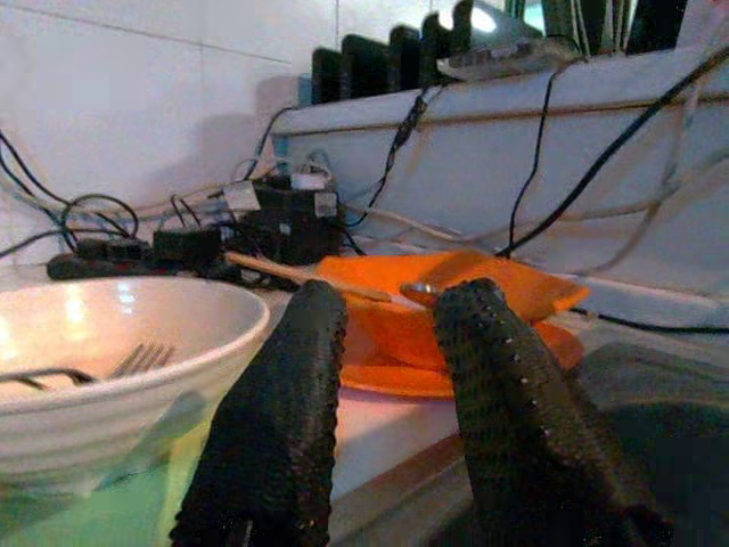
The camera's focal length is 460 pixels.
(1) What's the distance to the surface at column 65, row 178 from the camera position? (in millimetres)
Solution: roughly 656 mm
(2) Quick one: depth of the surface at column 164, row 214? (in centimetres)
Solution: roughly 74.9 cm
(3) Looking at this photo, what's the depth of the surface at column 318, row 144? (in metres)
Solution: roughly 0.788 m
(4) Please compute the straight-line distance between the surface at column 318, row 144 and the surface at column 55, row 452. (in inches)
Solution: roughly 27.1 in
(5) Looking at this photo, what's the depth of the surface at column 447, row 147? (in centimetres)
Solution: roughly 56.5 cm
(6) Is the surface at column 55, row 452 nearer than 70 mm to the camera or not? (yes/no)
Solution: no
